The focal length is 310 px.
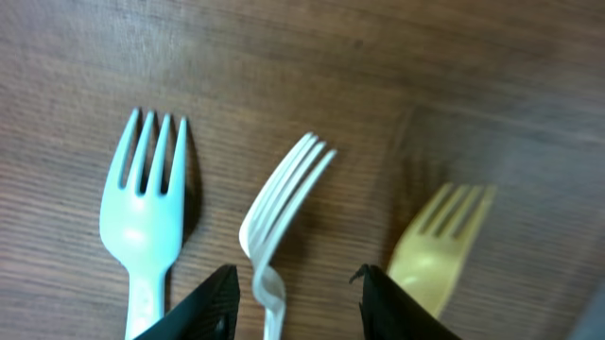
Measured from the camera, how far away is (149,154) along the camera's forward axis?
0.324 ft

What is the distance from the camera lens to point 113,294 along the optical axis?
0.116m

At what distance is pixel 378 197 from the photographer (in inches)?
4.22

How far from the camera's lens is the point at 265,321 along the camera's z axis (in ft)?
0.402

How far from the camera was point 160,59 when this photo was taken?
91 millimetres

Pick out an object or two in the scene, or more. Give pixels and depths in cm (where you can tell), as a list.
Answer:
- white fork (143,217): 9.4 cm
- yellow fork (430,247): 10.6 cm
- clear fork (279,212)

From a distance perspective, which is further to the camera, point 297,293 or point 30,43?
point 297,293

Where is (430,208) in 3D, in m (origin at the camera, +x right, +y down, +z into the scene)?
(0.045, 0.013, 0.108)

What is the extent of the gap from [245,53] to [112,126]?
48 millimetres

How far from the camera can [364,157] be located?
10.2 cm

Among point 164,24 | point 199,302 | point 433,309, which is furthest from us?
point 433,309

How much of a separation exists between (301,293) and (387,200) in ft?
0.161

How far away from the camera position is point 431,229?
10.6 cm

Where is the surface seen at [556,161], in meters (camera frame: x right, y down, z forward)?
(0.088, -0.003, 0.105)

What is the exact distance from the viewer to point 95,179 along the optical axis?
10.2 cm

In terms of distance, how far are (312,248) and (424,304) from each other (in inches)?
1.79

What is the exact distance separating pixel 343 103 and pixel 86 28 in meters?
0.079

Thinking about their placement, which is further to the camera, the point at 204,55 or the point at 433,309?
the point at 433,309
